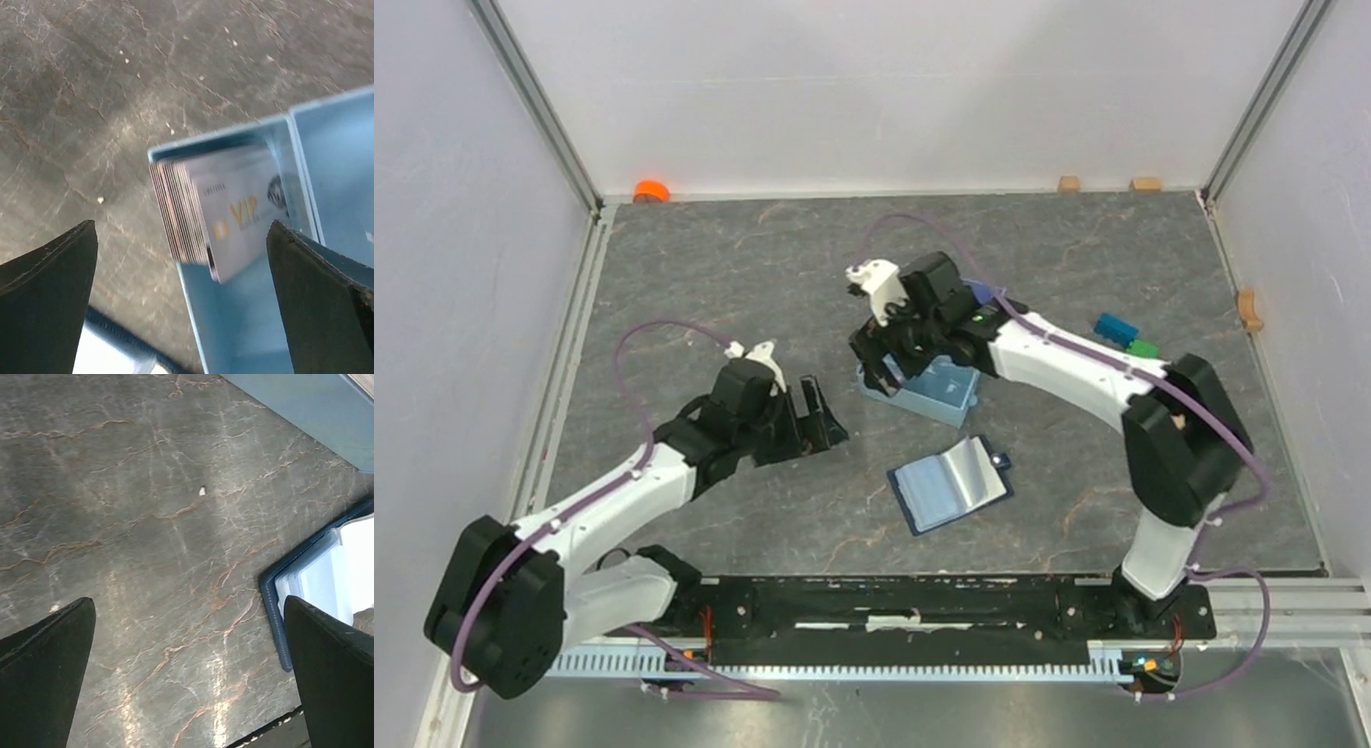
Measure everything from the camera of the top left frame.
can u tell if the light-blue tray at x=363, y=148 is left or right of gripper
Answer in JSON.
Answer: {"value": "right"}
how far ahead along the gripper direction is the light-blue tray at x=363, y=148
Give it in millimeters. Answer in JSON.
Answer: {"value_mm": 86}
